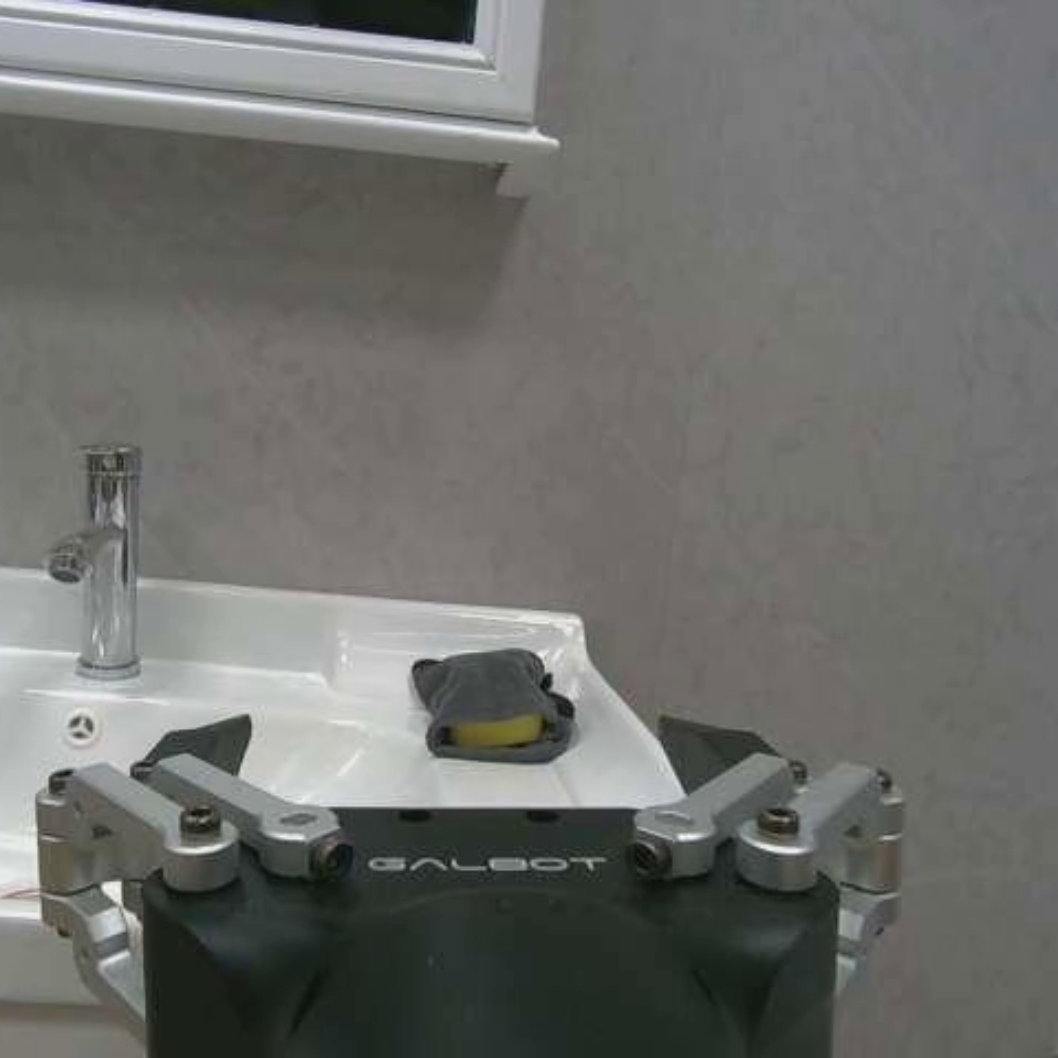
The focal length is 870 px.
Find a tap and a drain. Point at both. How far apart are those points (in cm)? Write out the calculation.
Tap: pixel (95, 556), depth ≈ 62.2 cm
Drain: pixel (80, 728), depth ≈ 66.1 cm
Offset in the image plane ≈ 13.6 cm
Depth offset = 66.1 − 62.2 = 3.9 cm
Distance = √(offset in the image plane² + depth offset²) = √(13.6² + 3.9²) = 14.1 cm
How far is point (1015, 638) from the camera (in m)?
0.812
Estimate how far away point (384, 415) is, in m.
0.767
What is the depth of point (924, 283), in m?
0.768
